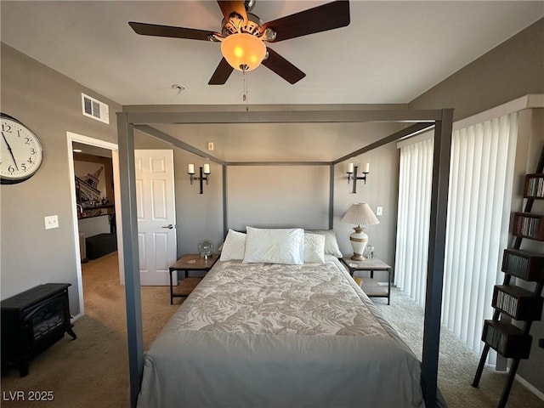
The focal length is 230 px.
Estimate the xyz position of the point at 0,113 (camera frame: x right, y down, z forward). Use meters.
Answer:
(-2.20, -0.73, 1.84)

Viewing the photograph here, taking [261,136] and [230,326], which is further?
[261,136]

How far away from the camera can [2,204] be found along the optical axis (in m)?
1.86

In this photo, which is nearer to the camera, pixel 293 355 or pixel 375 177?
pixel 293 355

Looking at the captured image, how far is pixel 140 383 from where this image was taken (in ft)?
4.07

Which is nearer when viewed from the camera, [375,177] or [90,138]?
[90,138]

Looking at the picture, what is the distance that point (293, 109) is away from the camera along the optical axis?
309 centimetres

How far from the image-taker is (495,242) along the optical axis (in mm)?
1859

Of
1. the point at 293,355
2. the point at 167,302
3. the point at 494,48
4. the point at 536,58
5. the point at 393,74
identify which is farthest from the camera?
the point at 167,302

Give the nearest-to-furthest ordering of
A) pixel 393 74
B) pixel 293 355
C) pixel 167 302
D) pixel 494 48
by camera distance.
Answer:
pixel 293 355 → pixel 494 48 → pixel 393 74 → pixel 167 302

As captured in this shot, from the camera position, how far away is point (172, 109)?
3197 millimetres

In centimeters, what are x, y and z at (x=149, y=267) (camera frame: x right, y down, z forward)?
(-182, 94, 336)

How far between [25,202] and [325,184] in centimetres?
324

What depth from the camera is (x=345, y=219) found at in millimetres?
2924

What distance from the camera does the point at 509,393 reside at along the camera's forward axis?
1.61 metres

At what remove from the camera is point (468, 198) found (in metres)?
2.10

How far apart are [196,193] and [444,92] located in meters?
3.28

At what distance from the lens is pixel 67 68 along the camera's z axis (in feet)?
7.28

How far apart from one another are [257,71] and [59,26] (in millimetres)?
1526

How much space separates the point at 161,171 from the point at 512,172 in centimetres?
375

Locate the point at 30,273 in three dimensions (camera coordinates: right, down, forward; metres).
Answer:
(-2.21, 0.63, 2.07)

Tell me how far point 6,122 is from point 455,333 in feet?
14.7

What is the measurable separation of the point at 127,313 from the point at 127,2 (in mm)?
1885
